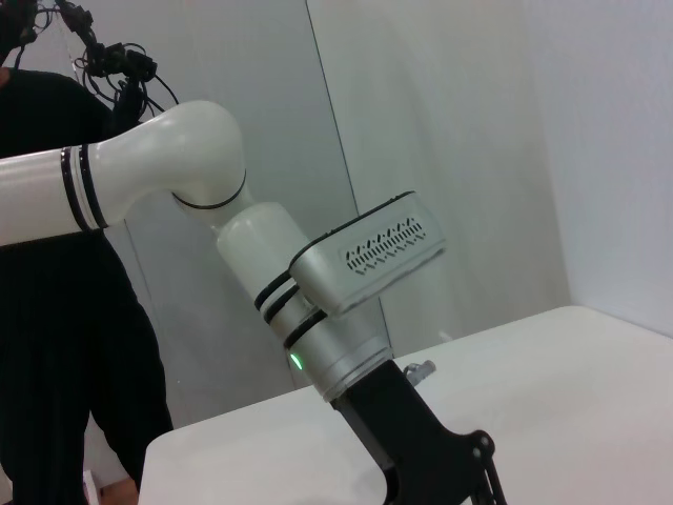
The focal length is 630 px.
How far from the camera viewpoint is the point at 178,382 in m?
1.95

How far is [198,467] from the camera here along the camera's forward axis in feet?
2.13

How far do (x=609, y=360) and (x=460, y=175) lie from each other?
66.7cm

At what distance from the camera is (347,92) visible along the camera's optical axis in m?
1.77

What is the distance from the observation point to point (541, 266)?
1108mm

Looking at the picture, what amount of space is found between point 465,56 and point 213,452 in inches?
32.49

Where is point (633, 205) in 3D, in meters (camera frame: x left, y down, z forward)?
(-0.316, -0.054, 0.700)

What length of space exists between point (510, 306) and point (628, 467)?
755mm

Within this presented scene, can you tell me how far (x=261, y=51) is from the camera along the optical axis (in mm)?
1825

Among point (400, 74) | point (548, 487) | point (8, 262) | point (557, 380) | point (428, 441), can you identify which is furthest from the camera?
point (400, 74)

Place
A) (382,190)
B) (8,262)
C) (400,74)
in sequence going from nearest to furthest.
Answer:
(8,262) → (400,74) → (382,190)

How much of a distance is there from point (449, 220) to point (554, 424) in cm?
83.9

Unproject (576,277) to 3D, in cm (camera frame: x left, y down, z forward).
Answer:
(-30.7, 2.9, 84.2)

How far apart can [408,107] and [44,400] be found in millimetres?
975

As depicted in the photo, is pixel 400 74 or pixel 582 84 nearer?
pixel 582 84

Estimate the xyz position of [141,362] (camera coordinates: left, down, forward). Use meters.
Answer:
(0.439, 0.234, 1.393)

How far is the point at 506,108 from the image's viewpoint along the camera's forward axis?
1.08 metres

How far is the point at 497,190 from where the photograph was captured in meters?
1.17

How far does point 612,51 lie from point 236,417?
57.5cm

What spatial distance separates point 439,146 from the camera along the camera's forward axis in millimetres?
1345

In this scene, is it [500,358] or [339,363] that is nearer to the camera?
[339,363]

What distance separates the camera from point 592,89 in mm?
716

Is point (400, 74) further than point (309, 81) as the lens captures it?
No
